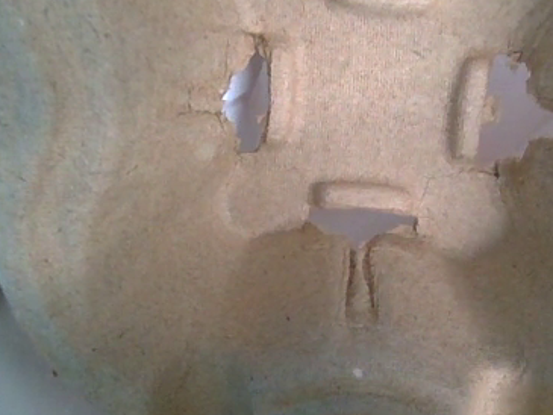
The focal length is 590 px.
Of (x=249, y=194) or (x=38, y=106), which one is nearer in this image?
(x=38, y=106)

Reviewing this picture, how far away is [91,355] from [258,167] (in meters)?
0.044

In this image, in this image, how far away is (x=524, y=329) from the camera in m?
0.090

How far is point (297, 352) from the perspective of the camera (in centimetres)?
8.7

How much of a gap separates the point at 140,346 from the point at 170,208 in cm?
2.2

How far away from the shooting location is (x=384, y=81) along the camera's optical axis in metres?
0.105

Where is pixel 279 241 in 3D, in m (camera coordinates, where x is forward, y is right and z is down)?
(0.109, 0.001, 0.006)

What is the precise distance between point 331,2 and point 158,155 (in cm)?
3.8

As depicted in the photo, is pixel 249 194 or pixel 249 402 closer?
pixel 249 402

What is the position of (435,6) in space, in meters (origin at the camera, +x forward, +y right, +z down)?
(0.100, 0.027, -0.034)

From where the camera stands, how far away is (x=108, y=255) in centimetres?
8.8

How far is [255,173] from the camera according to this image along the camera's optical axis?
110 millimetres

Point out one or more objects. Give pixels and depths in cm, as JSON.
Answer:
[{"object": "brown pulp cup carrier", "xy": [359, 202], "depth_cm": 10.9}]

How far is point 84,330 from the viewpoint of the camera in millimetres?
85

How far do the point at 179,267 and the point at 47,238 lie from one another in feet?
0.075

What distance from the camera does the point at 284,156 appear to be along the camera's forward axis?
0.361 ft

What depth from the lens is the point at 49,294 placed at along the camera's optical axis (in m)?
0.082
